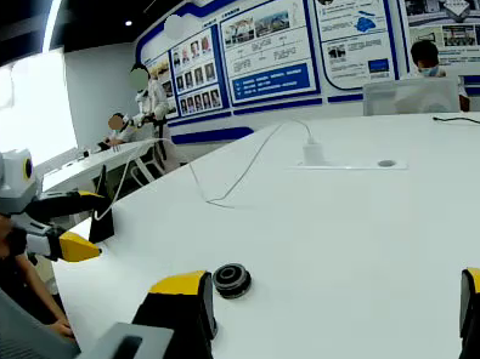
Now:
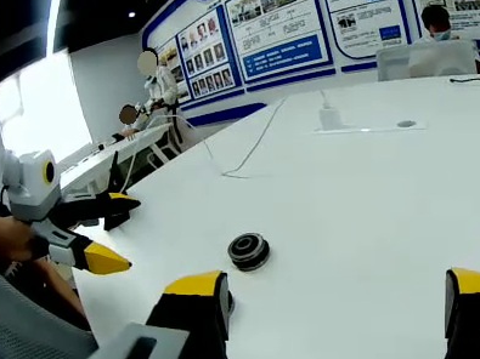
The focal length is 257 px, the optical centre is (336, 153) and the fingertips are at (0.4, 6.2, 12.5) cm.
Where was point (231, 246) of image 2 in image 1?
[215, 275]
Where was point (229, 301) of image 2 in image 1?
[213, 316]
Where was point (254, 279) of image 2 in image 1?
[237, 307]
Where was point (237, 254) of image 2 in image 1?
[221, 282]
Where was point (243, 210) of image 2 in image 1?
[226, 239]
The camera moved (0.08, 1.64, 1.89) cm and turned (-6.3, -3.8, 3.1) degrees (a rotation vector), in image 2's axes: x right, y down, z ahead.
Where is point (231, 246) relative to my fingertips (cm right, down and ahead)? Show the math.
In image 1: (215, 275)
Lens distortion: too large to triangulate
Depth ~ 24.2 cm
Right of the camera ~ -11.1 cm
Down from the camera ~ 9.8 cm
From the fingertips = (right, down, depth) - fingertips = (-11.1, 9.8, 24.2) - (0.4, 6.2, 12.5) = (-11.5, 3.6, 11.7) cm
If I closed now, would that point be between the fingertips? no
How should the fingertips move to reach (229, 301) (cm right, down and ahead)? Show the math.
In image 1: (213, 316)
Lens distortion: too large to triangulate
Depth ~ 18.4 cm
Right of the camera ~ -9.4 cm
Down from the camera ~ 12.9 cm
From the fingertips = (right, down, depth) - fingertips = (-9.4, 12.9, 18.4) - (0.4, 6.2, 12.5) = (-9.8, 6.7, 5.9) cm
If I closed now, would that point be between the fingertips? no
